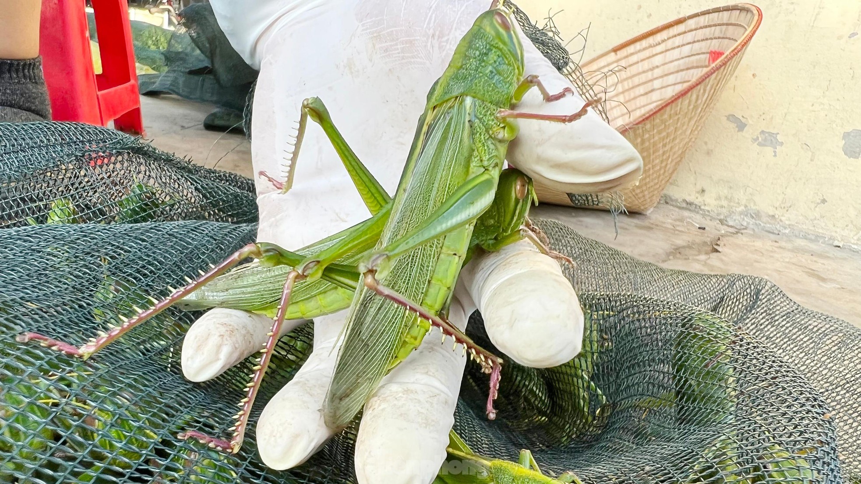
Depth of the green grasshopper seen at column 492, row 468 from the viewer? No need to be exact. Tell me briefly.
Looks like 129mm.
